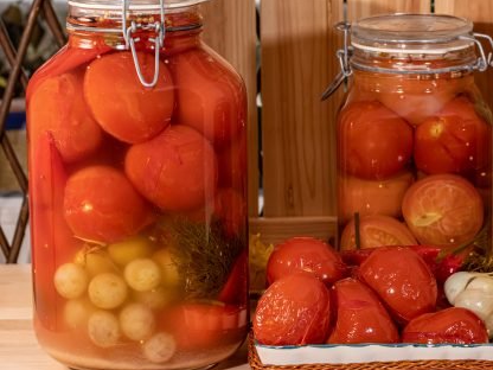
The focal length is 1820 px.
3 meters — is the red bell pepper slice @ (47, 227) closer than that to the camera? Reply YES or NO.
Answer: YES
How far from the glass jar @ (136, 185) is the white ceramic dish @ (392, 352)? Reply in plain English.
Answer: Estimated: 0.21 meters.
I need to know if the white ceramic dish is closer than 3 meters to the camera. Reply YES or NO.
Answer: YES
